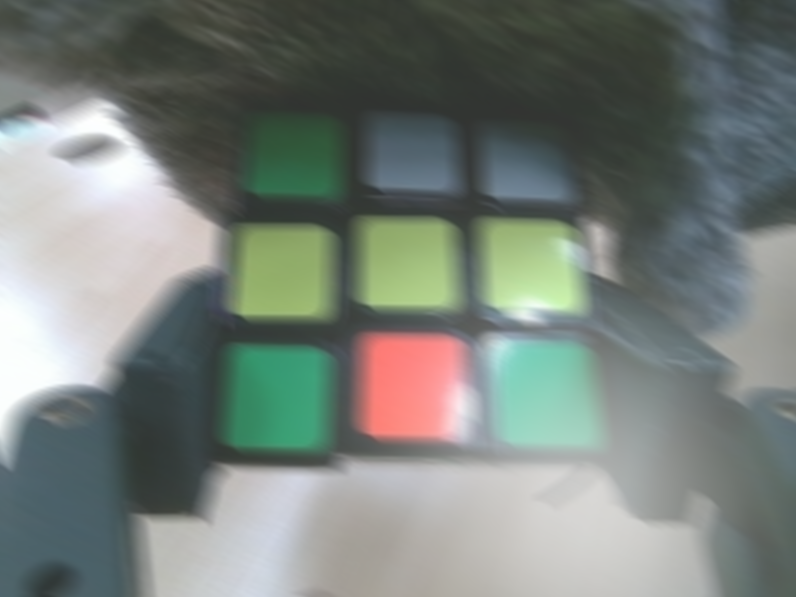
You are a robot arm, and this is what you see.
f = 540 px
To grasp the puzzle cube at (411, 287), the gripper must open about 0.058 meters.
